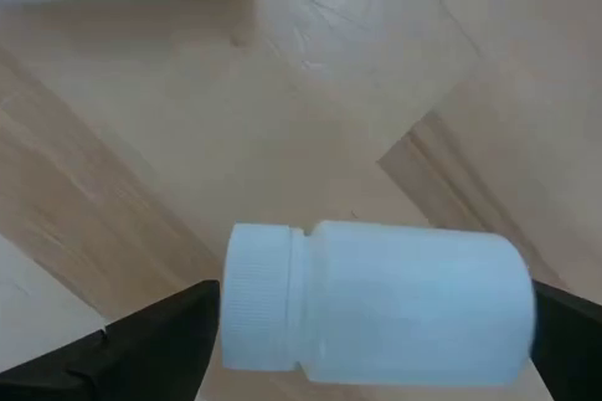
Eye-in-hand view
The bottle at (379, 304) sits 23 mm from the gripper's fingertips.
